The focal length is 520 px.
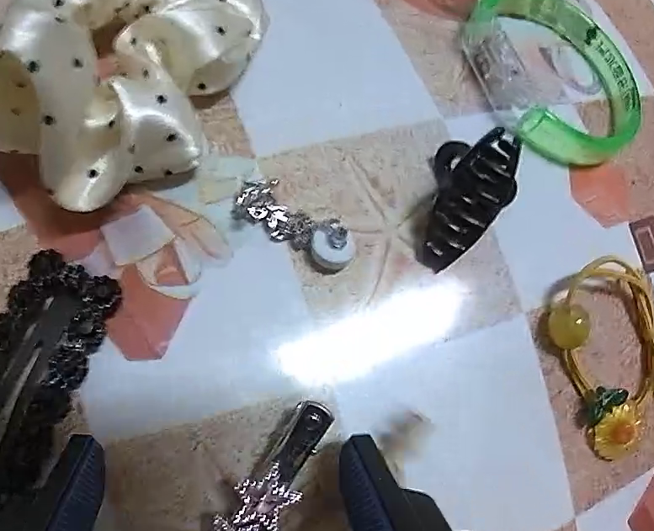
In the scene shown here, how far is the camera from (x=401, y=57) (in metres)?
0.172

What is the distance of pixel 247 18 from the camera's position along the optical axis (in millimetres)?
144

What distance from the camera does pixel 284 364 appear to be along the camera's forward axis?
0.133m

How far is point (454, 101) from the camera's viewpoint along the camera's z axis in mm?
171

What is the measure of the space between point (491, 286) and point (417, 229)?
28 millimetres

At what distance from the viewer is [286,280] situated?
140mm

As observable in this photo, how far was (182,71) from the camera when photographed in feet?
0.435

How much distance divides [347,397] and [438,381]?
2.7 cm

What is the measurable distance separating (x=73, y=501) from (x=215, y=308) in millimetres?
65

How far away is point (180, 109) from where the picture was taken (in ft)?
0.408

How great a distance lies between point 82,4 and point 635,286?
0.630 ft

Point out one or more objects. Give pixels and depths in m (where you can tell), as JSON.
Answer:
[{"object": "green bangle", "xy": [552, 72]}, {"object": "cream dotted scrunchie", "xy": [114, 72]}, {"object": "yellow flower hair tie", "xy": [598, 359]}, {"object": "black beaded snap clip", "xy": [21, 384], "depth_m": 0.111}, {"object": "silver star hair clip", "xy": [254, 507], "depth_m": 0.121}]

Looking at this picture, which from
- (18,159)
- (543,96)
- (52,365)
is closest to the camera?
(52,365)

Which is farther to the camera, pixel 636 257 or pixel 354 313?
pixel 636 257

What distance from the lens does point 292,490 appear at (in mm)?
124

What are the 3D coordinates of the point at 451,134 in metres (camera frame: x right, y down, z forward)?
(0.042, -0.043, 0.166)

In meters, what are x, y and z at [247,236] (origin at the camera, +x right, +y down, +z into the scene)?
(-0.022, -0.008, 0.142)

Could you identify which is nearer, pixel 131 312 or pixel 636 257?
pixel 131 312
